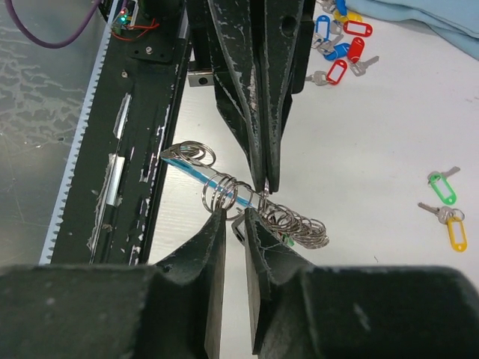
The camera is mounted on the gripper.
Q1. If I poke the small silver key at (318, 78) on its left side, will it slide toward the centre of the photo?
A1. No.

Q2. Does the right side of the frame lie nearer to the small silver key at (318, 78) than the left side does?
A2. Yes.

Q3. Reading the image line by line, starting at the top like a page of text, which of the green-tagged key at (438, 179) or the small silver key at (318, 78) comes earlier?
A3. The small silver key.

